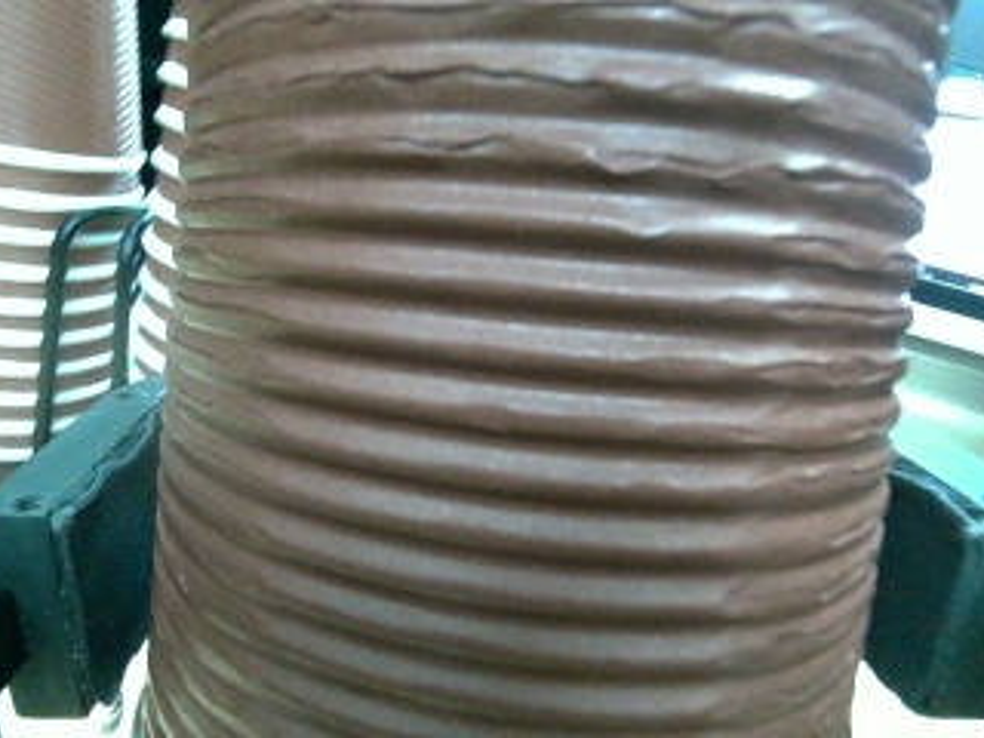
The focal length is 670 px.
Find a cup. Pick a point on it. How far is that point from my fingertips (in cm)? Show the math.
Where the fingertips would meet: at (472, 407), depth ~ 11.2 cm
Cup: at (539, 385), depth ~ 4.7 cm
Ahead = object depth - fingertip depth = 4.7 - 11.2 = -6.5 cm
Right of the fingertips ~ 0.0 cm
Down from the fingertips ~ -0.5 cm
Distance = sqrt(ahead**2 + right**2 + down**2) = sqrt((-6.5)**2 + 0.0**2 + (-0.5)**2) = 6.5 cm
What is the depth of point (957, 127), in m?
1.556
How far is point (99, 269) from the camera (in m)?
0.274
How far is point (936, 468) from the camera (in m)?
0.070
